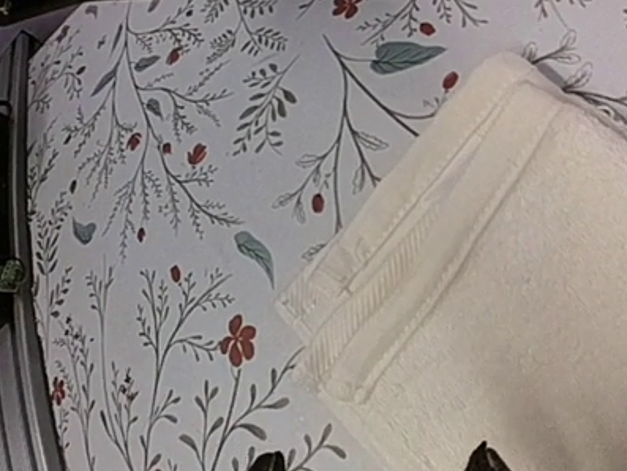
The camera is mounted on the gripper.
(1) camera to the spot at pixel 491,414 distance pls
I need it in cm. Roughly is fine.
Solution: approximately 15 centimeters
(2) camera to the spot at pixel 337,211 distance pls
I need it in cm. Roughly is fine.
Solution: approximately 21 centimeters
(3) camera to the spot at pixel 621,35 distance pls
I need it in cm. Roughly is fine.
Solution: approximately 17 centimeters
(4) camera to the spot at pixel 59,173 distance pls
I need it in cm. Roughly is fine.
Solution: approximately 33 centimeters
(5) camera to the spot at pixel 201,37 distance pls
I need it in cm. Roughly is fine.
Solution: approximately 29 centimeters
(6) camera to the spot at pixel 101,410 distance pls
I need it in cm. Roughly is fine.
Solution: approximately 24 centimeters
